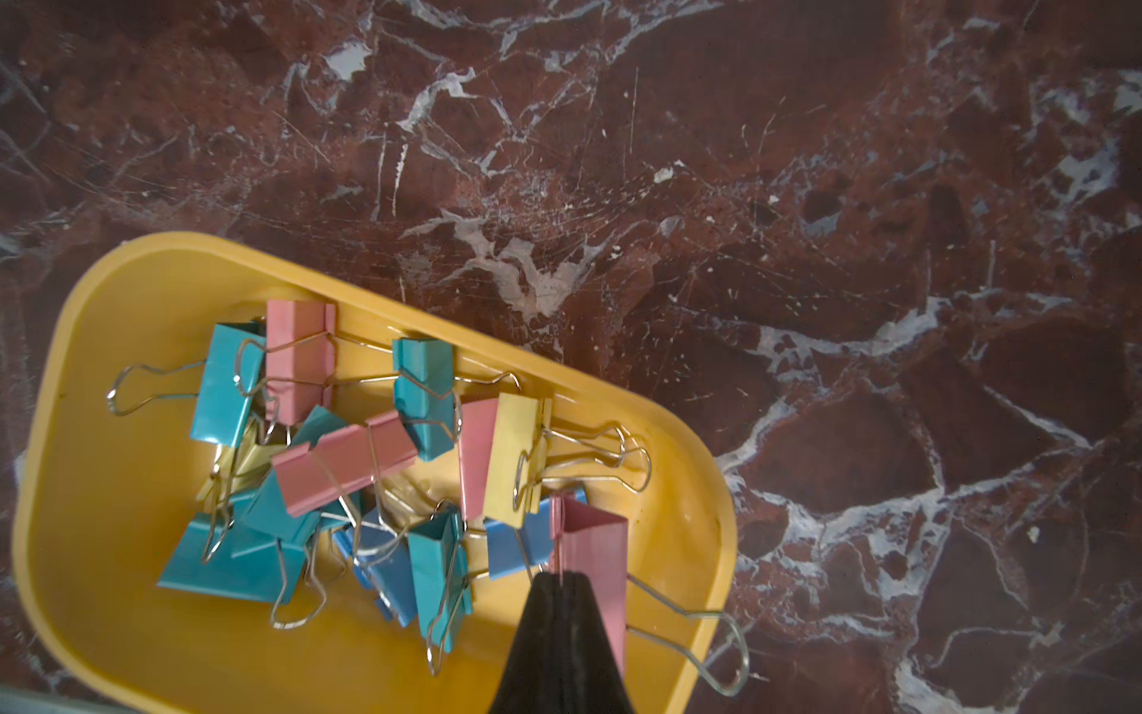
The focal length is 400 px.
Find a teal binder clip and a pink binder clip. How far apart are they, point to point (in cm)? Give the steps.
Teal binder clip: at (223, 407), depth ≈ 17.9 cm
Pink binder clip: at (358, 454), depth ≈ 17.1 cm
Gap across the image ≈ 6.7 cm
Depth gap = 17.9 − 17.1 = 0.8 cm
Straight-line distance = √(gap across the image² + depth gap²) = √(6.7² + 0.8²) = 6.7 cm
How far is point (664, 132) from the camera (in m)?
0.186
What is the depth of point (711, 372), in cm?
19.5
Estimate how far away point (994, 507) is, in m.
0.195
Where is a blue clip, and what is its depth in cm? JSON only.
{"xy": [422, 358], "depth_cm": 17.5}
